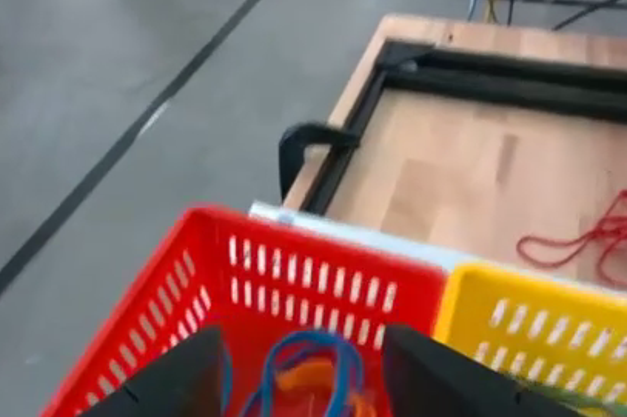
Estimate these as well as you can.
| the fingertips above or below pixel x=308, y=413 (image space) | above |
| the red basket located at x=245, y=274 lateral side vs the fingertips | left |
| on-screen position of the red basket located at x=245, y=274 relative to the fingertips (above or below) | above |
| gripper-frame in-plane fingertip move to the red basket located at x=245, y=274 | left by 1.8 cm; down by 3.2 cm |
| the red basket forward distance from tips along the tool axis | 11.8 cm |
